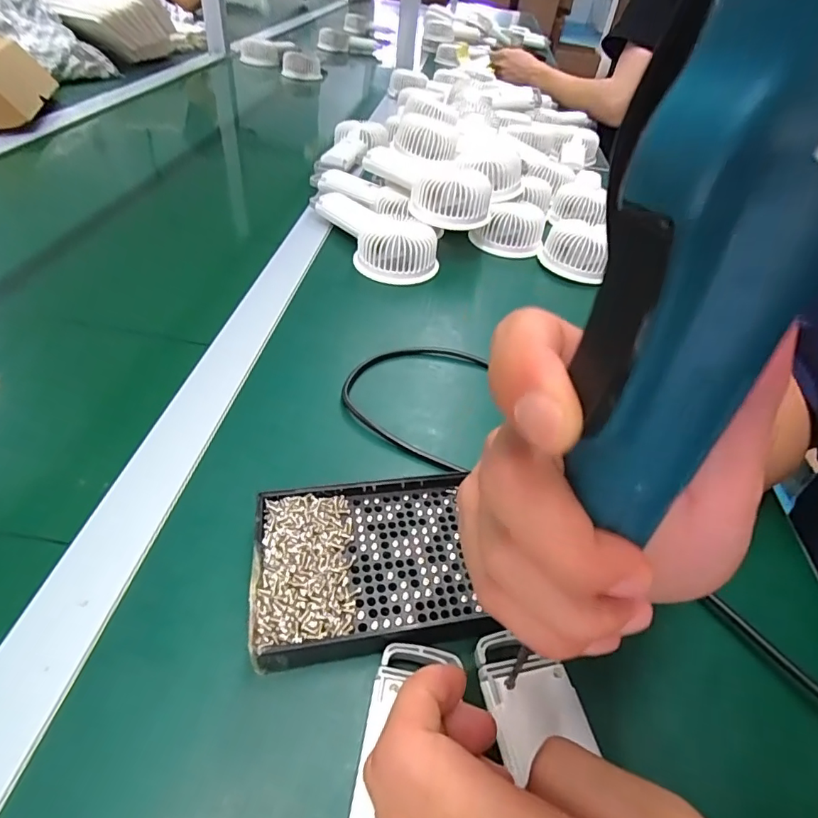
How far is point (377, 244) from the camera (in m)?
0.51
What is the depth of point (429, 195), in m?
0.52
